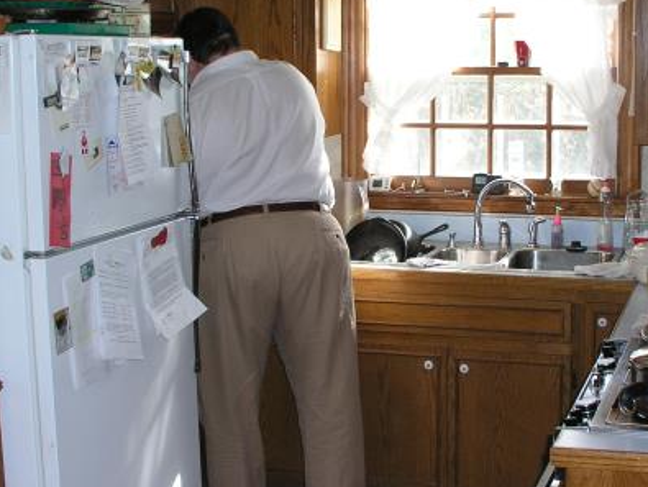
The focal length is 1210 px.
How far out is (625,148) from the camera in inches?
168

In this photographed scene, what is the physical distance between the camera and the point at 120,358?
9.19 feet

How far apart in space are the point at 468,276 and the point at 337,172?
1.00 meters

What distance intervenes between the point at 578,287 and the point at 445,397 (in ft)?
1.84

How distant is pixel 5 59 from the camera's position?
8.25ft

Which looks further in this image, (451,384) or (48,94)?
(451,384)

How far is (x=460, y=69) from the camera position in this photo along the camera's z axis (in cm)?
449

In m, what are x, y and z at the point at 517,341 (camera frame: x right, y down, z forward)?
(0.60, 0.31, 3.75)

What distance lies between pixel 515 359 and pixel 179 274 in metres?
1.19

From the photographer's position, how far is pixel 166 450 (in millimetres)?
3105

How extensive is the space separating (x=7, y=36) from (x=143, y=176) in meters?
0.54

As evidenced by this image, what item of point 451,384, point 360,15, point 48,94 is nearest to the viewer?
point 48,94

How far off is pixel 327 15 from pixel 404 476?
166cm

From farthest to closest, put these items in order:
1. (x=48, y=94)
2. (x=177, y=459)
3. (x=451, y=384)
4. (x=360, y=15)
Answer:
(x=360, y=15), (x=451, y=384), (x=177, y=459), (x=48, y=94)

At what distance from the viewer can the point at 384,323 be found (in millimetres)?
3888

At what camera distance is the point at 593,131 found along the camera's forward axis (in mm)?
4277

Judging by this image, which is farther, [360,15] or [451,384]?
[360,15]

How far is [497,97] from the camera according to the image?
448 cm

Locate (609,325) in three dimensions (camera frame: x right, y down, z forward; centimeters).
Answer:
(87, 25, 365)

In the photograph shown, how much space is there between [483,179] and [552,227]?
0.30 metres

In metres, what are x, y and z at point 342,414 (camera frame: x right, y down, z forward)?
(0.05, 0.51, 3.58)

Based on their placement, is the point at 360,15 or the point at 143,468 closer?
the point at 143,468

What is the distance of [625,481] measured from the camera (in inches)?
82.5
